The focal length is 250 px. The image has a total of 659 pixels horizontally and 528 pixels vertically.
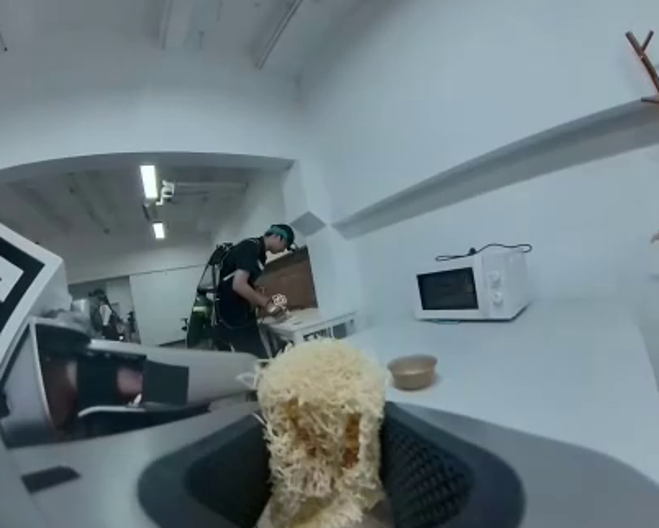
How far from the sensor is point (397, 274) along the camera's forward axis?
178.7 centimetres

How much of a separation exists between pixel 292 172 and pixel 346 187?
60.2cm

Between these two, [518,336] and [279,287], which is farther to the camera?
[279,287]

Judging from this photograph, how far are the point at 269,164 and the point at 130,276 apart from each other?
504.8 cm

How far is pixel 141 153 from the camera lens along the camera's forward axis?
1.464 m

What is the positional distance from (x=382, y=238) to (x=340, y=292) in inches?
22.83

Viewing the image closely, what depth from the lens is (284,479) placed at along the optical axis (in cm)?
7.9

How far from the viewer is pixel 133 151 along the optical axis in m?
1.414

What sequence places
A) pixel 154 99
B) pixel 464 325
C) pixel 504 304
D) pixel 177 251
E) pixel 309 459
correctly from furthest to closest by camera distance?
pixel 177 251 → pixel 154 99 → pixel 464 325 → pixel 504 304 → pixel 309 459

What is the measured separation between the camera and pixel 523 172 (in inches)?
40.17

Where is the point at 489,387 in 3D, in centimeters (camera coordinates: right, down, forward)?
(31.6, 23.9, 40.3)

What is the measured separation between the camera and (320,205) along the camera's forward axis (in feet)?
6.951

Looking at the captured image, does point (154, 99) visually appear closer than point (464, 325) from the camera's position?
No

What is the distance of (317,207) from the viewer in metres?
2.102

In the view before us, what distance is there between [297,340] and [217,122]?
5.986ft

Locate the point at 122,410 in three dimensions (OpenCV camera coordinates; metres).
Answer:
(-0.102, 0.071, 0.088)

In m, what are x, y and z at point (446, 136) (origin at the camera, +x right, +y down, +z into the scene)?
(0.633, -0.696, 1.205)

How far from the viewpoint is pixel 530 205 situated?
40.19 inches

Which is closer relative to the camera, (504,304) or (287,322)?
(504,304)

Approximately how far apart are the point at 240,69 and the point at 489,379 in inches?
112.10

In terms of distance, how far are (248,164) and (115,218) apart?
520.6 cm

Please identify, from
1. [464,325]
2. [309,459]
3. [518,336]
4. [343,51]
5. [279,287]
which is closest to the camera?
[309,459]

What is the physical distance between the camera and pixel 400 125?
143.2cm
